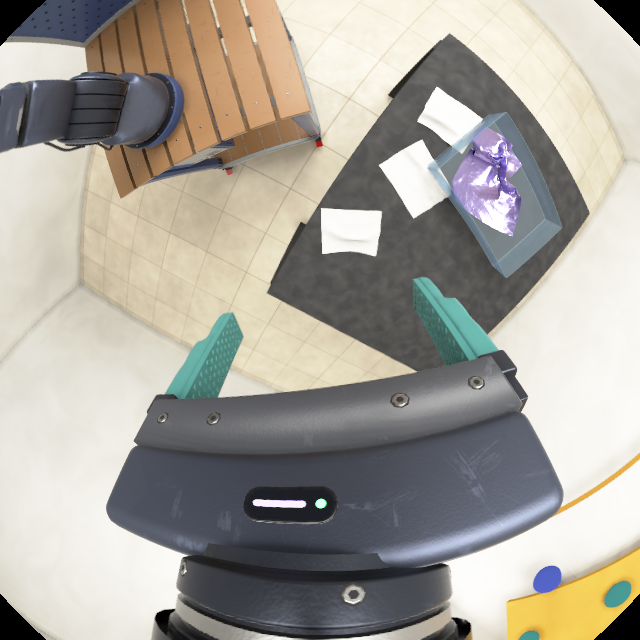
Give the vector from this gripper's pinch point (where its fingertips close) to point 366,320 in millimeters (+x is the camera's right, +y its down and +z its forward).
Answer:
(157, 8, 700)

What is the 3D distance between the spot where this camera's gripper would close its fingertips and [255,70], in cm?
57.0

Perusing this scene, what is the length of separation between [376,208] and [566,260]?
1.83 m

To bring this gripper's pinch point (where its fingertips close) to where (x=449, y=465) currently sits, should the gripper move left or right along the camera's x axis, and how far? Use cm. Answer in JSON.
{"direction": "right", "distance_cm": 2.3}

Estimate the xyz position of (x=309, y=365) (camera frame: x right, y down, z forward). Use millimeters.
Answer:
(-85, 368, 2027)

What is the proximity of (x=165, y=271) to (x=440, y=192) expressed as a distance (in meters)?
1.75

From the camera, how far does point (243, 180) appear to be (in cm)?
121.7

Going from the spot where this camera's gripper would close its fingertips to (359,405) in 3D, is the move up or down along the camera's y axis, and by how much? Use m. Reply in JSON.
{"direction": "down", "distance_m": 0.027}

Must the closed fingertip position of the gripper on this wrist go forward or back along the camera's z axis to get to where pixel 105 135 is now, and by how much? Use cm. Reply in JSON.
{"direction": "forward", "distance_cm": 9.3}

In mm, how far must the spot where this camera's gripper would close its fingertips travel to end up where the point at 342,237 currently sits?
569

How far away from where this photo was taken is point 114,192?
3.931 feet

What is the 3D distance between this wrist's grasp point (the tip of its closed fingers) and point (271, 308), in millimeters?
1602

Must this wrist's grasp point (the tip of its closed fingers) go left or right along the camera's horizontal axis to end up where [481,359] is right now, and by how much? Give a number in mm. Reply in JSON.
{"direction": "right", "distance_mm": 43}

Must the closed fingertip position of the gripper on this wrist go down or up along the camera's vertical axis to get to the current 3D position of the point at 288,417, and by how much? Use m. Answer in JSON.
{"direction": "down", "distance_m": 0.031}

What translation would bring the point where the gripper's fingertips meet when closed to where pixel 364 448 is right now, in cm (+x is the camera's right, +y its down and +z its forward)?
(0.8, 3.4, -10.4)

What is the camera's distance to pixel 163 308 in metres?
1.77

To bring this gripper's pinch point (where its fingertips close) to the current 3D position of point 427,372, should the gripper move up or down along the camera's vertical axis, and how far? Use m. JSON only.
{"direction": "down", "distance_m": 0.020}

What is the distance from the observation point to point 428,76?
1.281ft

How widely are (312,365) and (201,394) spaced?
1.95 metres

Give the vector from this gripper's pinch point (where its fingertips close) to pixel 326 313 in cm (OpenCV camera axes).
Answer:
(2.0, -1.5, 69.2)
